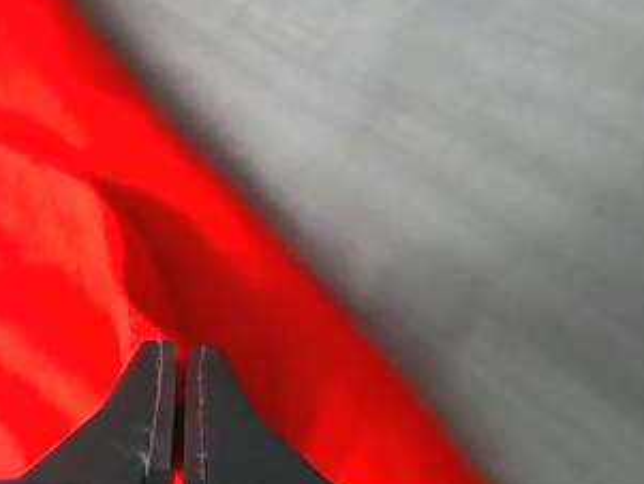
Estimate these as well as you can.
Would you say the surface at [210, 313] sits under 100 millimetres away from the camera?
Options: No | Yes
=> No
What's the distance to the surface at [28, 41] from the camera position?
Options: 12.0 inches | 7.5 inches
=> 7.5 inches
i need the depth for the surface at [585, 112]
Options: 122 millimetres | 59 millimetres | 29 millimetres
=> 122 millimetres
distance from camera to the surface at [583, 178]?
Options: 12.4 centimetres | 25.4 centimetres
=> 12.4 centimetres
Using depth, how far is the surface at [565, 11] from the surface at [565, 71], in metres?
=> 0.008 metres
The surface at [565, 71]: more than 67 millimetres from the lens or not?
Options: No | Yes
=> Yes
